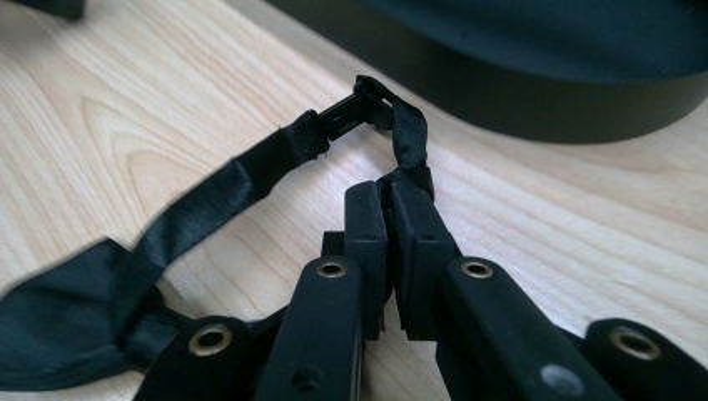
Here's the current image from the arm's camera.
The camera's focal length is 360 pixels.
**Question:** What's the front-to-back distance from the strap at (251, 171) to the surface at (197, 84), relative to the camera (mm)?
**Answer:** 63 mm

**Question:** From the viewpoint of this shot, is the surface at (268, 288) under 220 mm away? Return a boolean.
**Answer:** True

**Question:** The surface at (29, 37) is further than the surface at (533, 186) by how much (mm)?
**Answer:** 63 mm

**Question:** Determine whether the bow at (57, 329) is located at a distance greater than 60 mm from the camera. Return a boolean.
**Answer:** True

**Question:** Say the depth of the surface at (197, 124). Give it in mm.
**Answer:** 150 mm

**Question:** The surface at (49, 269) is how far from the camera (mm)?
**Answer:** 111 mm

**Question:** What is the distance between the camera and the surface at (232, 29) (mm)?
**Answer:** 183 mm

